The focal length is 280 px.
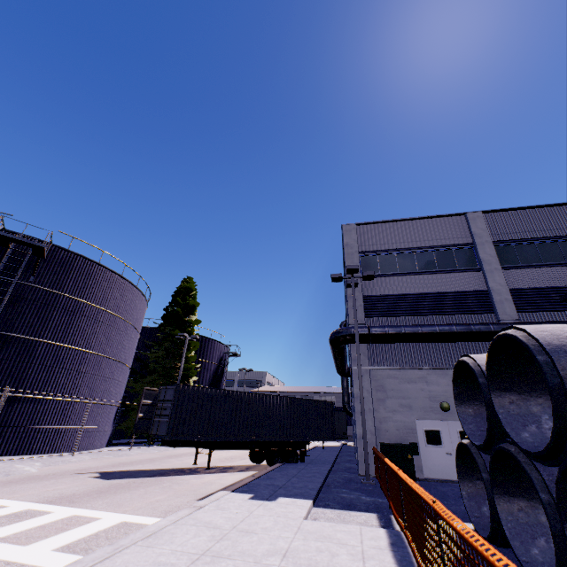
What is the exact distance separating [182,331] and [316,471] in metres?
23.7

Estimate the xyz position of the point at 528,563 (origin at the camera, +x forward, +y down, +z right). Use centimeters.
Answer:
(471, 466, 407)

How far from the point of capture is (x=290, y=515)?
671 cm

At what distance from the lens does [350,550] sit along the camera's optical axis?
4.91m

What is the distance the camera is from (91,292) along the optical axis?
20.2 metres

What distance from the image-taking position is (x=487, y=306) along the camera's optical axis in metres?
16.1

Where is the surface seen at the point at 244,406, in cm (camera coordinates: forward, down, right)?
(1557, 674, -217)

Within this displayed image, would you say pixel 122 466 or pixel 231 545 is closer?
pixel 231 545

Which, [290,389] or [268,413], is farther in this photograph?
[290,389]

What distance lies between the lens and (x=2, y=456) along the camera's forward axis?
1478 cm

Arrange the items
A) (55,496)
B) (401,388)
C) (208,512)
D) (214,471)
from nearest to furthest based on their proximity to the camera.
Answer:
(208,512)
(55,496)
(214,471)
(401,388)

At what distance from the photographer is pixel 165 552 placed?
14.9 feet

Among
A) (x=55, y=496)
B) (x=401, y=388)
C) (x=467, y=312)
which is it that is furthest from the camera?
(x=467, y=312)

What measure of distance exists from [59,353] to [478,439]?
2174 cm

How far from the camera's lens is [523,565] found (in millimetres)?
4688

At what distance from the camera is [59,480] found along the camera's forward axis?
1052 centimetres

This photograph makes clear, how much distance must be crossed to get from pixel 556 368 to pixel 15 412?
22581mm

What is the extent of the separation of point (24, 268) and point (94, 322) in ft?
17.1

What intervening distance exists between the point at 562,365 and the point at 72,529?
31.2 feet

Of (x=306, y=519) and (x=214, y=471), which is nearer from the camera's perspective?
(x=306, y=519)

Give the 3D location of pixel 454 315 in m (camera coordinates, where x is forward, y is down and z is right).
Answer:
(16.22, 1.85, 9.81)

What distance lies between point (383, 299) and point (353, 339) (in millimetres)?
3693

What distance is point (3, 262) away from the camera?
54.7ft
